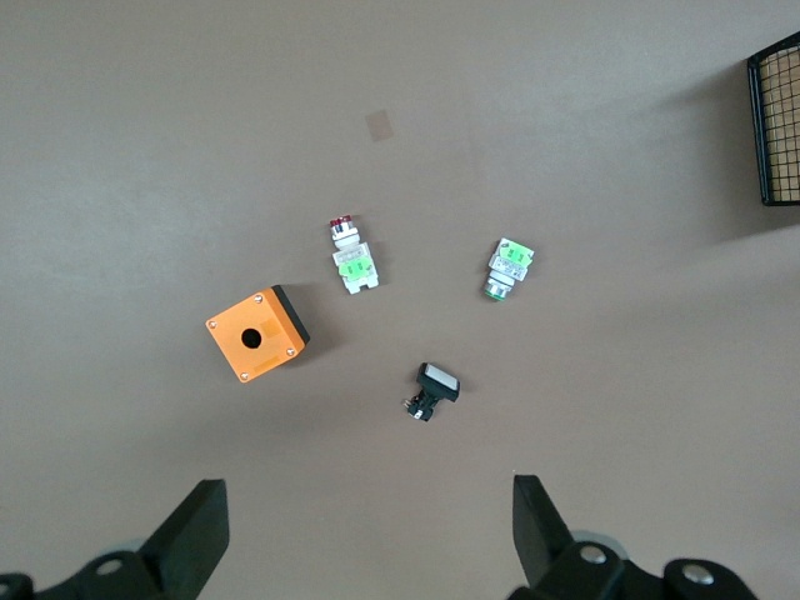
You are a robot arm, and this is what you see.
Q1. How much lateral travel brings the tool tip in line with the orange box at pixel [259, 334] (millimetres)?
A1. That's 143 millimetres left.

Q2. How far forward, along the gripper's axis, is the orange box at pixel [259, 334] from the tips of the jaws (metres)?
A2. Still 0.347 metres.

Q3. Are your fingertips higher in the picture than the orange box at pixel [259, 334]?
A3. No.

